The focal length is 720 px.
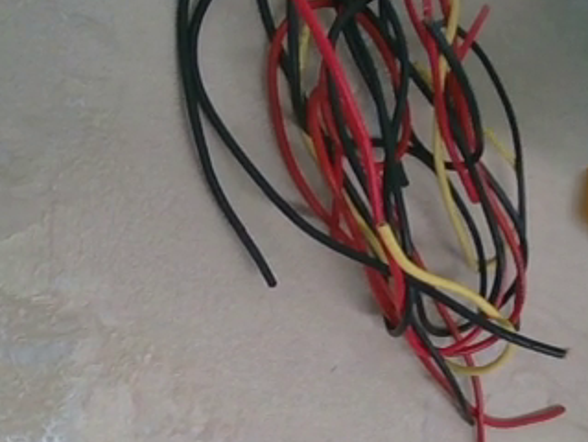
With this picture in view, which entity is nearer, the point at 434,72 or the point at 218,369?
the point at 218,369

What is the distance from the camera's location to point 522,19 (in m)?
0.344

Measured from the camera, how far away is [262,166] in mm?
248

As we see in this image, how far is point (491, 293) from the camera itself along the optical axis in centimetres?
30.0

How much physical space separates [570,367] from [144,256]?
0.230 metres

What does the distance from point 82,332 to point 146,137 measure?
62mm

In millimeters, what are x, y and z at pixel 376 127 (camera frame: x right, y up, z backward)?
(32, 35, -277)

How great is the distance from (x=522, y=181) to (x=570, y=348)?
0.092 meters

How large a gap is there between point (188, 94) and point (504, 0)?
0.177 meters

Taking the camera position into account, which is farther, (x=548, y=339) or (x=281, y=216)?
(x=548, y=339)

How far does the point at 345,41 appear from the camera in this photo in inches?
10.08

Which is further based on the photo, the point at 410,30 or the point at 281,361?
the point at 410,30

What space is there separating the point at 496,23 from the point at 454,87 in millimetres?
89

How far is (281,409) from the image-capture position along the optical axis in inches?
9.56

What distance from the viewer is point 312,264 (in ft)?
0.843

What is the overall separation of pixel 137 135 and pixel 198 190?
0.084ft

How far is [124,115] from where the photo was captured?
22.1cm

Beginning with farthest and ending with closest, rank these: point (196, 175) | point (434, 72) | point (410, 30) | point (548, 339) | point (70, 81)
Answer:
point (548, 339)
point (410, 30)
point (434, 72)
point (196, 175)
point (70, 81)

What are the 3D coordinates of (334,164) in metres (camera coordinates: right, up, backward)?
(0.015, 0.020, -0.260)

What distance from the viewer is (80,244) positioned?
0.208 m

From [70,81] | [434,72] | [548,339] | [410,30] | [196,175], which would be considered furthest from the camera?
[548,339]

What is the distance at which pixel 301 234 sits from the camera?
0.255 meters

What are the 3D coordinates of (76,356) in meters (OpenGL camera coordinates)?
(-0.062, -0.039, -0.203)
